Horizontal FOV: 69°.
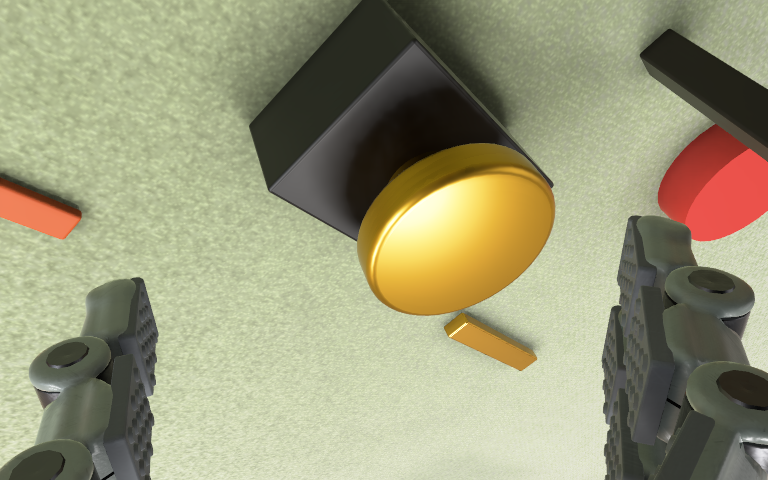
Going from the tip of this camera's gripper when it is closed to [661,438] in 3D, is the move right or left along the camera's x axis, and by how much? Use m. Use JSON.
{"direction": "right", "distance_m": 0.049}

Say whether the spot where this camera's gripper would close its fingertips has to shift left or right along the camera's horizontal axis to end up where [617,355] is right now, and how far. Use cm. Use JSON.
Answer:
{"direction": "right", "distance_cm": 5.4}

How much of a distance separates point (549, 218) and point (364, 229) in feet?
0.273

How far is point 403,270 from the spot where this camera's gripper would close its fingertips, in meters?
0.095

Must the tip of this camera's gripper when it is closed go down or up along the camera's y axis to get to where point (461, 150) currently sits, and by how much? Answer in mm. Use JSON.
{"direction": "up", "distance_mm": 51}

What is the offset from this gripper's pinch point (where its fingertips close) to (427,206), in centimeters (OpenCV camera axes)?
(1.8, -2.8, 7.2)

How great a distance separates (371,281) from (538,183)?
0.265 ft

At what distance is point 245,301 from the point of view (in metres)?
0.368

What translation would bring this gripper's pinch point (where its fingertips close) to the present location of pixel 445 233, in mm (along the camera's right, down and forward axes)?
(26, -18, 87)

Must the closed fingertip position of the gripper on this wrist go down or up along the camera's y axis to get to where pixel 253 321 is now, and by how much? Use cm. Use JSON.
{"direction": "down", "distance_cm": 4.1}

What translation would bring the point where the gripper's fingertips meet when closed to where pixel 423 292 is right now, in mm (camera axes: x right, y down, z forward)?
(19, 9, 110)

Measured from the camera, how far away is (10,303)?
30.8cm

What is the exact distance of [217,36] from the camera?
24.7 centimetres

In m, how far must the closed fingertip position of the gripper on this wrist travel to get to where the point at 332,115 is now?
0.113

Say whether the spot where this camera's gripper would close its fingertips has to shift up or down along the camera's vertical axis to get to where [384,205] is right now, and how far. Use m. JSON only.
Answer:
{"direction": "up", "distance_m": 0.029}

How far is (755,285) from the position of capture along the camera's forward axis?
620mm

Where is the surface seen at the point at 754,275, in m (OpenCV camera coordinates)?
(0.399, 0.038, 0.602)

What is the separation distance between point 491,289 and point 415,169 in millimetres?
83

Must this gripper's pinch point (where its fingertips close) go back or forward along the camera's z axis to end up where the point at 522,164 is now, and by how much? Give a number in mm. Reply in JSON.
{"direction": "forward", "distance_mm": 80}

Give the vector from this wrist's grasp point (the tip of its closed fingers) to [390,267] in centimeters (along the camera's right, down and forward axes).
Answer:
(0.3, -0.4, 9.0)
